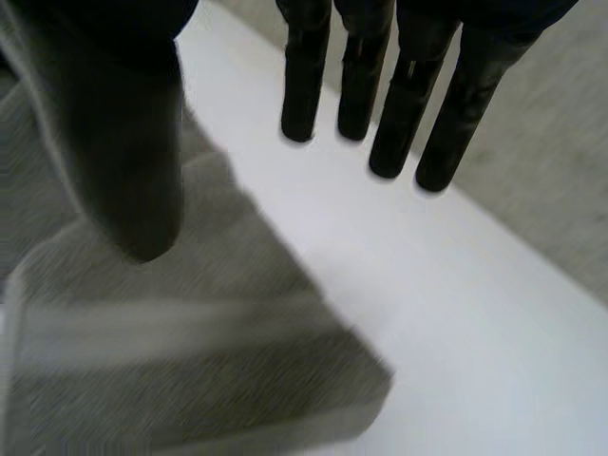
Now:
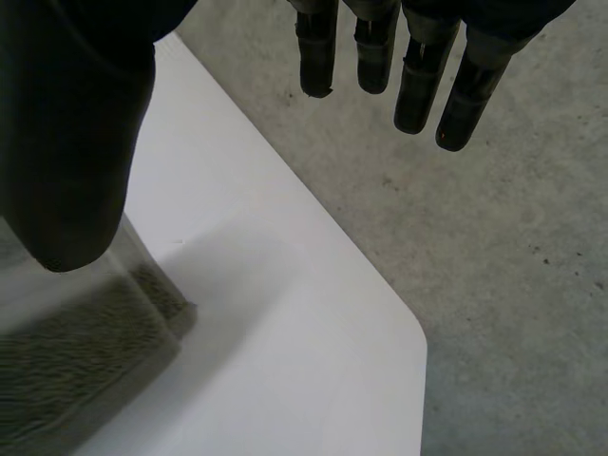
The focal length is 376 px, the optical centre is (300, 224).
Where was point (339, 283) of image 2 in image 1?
[571, 320]
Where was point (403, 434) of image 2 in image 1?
out of view
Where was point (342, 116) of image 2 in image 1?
[541, 164]
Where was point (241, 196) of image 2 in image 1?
[465, 249]
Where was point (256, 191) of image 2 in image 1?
[473, 243]
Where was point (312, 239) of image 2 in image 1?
[532, 280]
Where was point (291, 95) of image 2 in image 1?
[485, 154]
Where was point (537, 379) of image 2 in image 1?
out of view
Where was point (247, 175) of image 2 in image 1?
[462, 230]
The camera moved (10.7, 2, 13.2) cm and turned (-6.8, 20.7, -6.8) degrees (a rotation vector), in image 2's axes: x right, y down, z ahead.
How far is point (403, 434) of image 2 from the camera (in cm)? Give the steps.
In image 1: out of view, so can't triangulate
Depth ≈ 42.4 cm
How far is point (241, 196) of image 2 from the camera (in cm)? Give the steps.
In image 1: (465, 249)
Lens distortion: small
With the camera's turn undone = (465, 249) rotated by (6.8, -20.7, 6.8) degrees = (318, 214)
Disparity in x = 318 − 241 = 77 px
Pixels from centre = 318 − 300 = 18 px
Depth = (focal length × move right − pixels from centre × move ahead) ÷ disparity = (376 × 10.7 − 18 × 13.2) ÷ 77 = (4023.2 − 237.6) ÷ 77 = 3785.6 ÷ 77 = 49.2 cm
